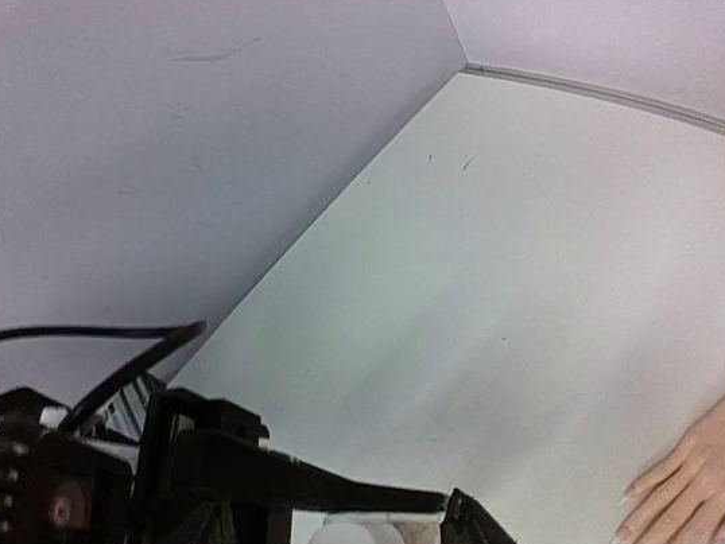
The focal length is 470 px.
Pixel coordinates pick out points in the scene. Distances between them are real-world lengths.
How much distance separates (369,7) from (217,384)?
568 millimetres

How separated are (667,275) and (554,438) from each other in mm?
196

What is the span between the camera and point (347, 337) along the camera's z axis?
520 mm

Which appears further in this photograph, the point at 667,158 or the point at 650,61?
the point at 650,61

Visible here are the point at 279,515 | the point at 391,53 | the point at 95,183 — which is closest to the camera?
the point at 279,515

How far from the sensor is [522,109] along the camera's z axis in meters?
0.616

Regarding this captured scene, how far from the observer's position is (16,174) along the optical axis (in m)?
0.405

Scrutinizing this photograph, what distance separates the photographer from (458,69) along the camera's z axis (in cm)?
76.3

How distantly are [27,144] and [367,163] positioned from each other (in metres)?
0.489

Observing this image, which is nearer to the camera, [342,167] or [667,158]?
[667,158]

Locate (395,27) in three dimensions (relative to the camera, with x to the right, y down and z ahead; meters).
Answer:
(0.054, -0.375, 0.647)

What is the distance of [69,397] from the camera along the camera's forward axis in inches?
21.27

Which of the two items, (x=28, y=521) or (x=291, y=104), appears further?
(x=291, y=104)

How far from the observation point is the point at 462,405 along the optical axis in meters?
0.415

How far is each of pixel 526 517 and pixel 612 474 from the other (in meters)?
0.080

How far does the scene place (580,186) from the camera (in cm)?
49.6

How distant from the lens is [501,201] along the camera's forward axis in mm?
536

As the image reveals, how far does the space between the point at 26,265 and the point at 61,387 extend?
0.183 metres

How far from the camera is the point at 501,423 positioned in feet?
1.273

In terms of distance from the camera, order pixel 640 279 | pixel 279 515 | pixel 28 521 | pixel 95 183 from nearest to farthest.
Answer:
1. pixel 28 521
2. pixel 279 515
3. pixel 640 279
4. pixel 95 183

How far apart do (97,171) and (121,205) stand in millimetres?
53

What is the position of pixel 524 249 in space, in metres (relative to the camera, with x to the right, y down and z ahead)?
(0.176, -0.025, 0.484)

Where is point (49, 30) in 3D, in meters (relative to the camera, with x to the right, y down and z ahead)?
(-0.324, -0.258, 0.364)
